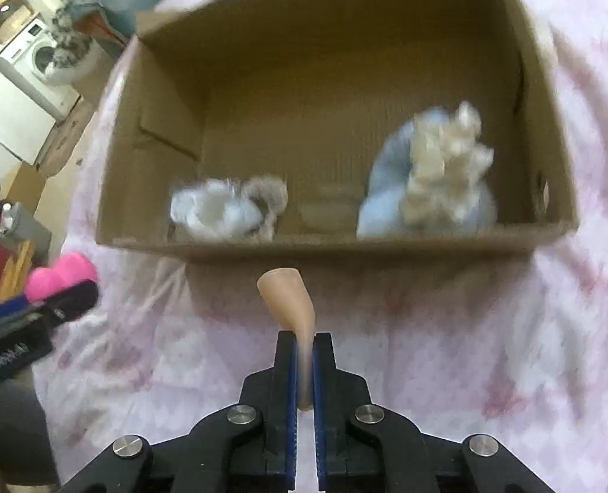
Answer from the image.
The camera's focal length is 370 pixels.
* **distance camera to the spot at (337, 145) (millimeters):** 271
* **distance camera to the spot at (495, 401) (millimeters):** 163
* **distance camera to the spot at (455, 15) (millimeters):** 213
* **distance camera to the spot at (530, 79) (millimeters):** 146
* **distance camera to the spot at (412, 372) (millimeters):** 191
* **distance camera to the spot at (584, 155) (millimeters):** 216
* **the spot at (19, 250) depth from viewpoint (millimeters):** 1221
